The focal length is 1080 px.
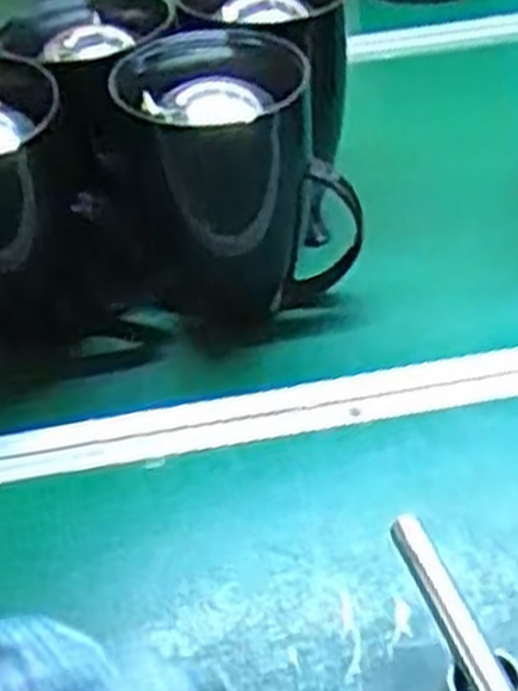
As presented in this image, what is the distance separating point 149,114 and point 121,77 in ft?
0.128

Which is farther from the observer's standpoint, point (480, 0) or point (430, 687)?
point (480, 0)

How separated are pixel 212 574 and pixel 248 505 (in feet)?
0.184

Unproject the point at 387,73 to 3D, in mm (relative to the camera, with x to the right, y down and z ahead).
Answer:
(132, -278, 1127)

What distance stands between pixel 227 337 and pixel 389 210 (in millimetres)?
208

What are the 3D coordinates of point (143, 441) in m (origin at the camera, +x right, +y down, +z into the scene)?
(-0.078, 0.065, 0.732)

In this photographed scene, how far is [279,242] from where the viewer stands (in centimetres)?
82.2

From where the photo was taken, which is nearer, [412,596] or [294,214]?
[412,596]

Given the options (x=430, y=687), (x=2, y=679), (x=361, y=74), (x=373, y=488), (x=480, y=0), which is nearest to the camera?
(x=2, y=679)

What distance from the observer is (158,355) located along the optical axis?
811 mm

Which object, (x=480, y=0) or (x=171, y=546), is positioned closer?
(x=171, y=546)

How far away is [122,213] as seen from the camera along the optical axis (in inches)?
30.29

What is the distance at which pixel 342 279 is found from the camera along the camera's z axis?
83.0cm

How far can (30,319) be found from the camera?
84.7 cm

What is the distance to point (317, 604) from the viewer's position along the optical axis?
0.613 metres

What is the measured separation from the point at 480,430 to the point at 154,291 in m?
0.270

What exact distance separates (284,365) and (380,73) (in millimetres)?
443

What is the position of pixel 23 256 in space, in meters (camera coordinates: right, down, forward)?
(-0.170, -0.063, 0.802)

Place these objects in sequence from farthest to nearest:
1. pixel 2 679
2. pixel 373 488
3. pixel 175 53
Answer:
pixel 175 53 → pixel 373 488 → pixel 2 679

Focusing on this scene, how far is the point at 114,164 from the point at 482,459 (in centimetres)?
31.2

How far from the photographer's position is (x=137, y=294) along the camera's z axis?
823mm

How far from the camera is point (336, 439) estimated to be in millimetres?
722

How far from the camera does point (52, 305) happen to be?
83.5 cm
